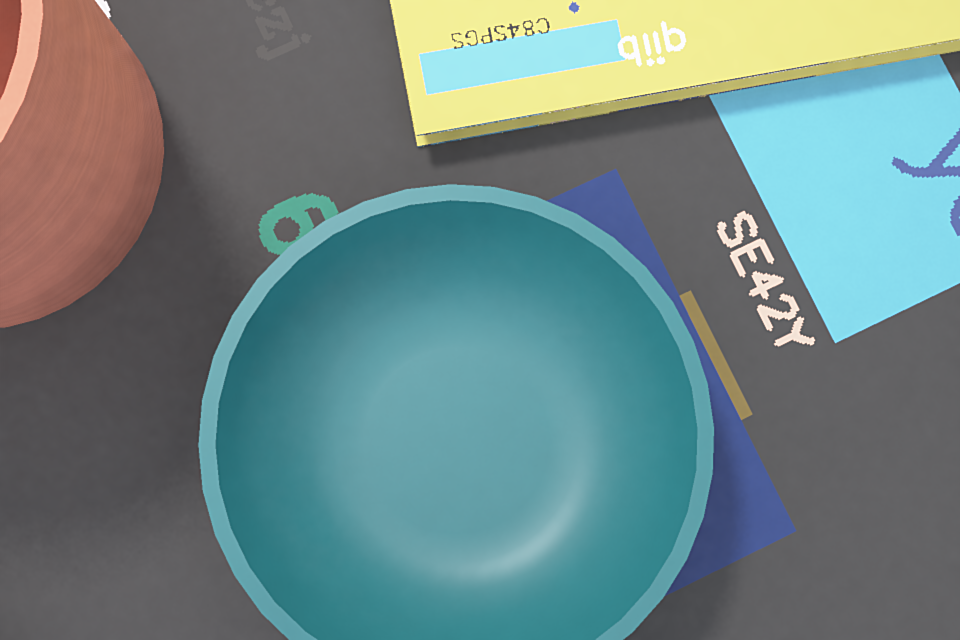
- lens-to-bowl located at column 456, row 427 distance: 245 mm.
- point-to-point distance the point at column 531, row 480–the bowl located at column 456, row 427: 18 mm.
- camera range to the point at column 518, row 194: 229 mm.
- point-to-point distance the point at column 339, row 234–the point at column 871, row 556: 124 mm.
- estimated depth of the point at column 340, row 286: 237 mm.
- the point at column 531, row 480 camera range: 244 mm.
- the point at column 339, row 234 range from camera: 228 mm.
